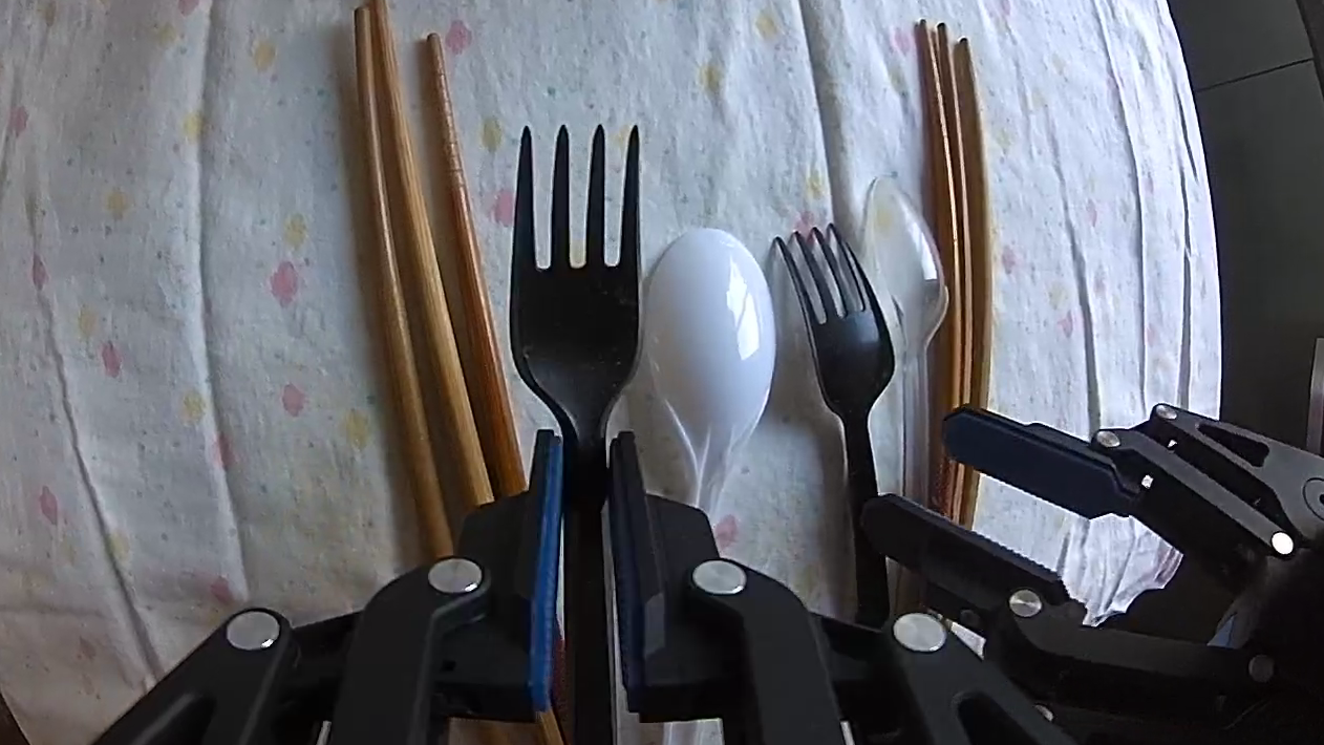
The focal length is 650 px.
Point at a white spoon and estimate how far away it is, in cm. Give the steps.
Position in the image: (706, 310)
Edge pixels: (706, 229), (713, 505)
Span in the image = √((713 - 706)² + (505 - 229)²) = 276 px
Actual span ≈ 7.8 cm
Distance = focal length · actual span / span in the image = 650 · 7.8 / 276 = 18.4 cm
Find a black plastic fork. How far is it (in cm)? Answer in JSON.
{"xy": [573, 314], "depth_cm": 12.5}
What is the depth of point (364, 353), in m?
0.16
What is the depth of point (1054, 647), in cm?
8.4
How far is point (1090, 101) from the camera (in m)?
0.21
